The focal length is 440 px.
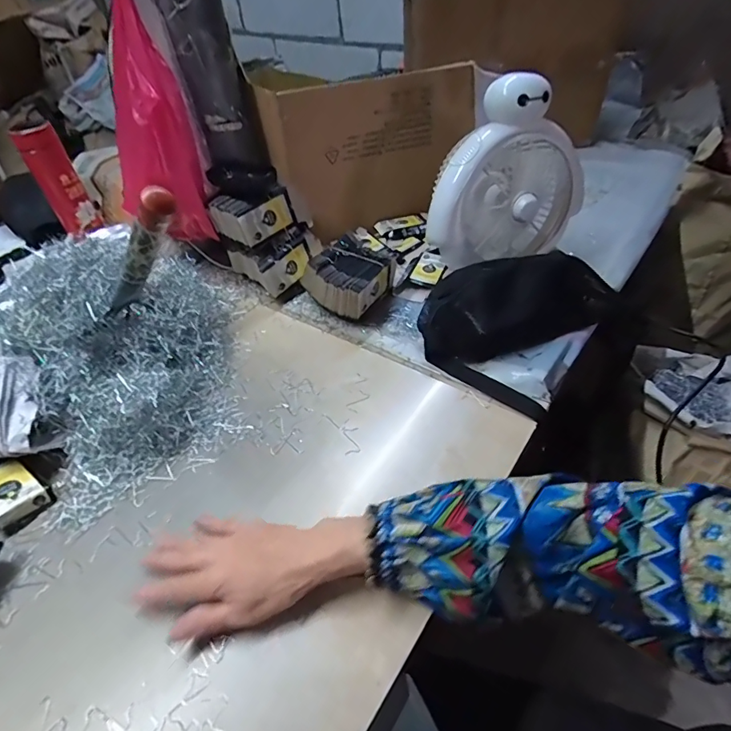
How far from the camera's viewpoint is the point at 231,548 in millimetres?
396

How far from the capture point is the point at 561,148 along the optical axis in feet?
2.000

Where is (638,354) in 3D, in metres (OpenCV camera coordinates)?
(0.533, -0.021, 0.850)

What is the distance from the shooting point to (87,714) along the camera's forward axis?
339 mm

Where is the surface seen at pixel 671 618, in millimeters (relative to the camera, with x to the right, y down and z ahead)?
(180, 149, 256)

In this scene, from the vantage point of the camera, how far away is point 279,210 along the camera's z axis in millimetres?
668

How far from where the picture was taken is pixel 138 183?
2.278ft

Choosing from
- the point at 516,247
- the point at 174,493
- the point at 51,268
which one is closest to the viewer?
the point at 174,493

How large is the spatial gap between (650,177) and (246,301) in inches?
34.42

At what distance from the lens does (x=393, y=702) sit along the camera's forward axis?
344 mm

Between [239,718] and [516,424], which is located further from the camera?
[516,424]

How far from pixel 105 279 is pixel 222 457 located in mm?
262

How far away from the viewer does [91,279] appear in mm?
539

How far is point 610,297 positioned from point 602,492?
1.215 feet

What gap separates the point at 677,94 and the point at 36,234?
5.414 ft

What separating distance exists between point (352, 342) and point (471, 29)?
0.972 meters

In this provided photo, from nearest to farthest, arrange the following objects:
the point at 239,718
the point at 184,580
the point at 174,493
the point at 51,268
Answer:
the point at 239,718 < the point at 184,580 < the point at 174,493 < the point at 51,268

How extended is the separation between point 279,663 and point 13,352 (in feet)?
1.460

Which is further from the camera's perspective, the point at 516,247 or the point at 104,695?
the point at 516,247

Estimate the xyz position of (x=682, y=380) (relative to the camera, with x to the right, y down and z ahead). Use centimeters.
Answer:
(58.6, 2.7, 80.3)

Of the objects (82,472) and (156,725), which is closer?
(156,725)

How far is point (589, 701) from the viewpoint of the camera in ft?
1.684

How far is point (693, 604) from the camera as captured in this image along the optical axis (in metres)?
0.240
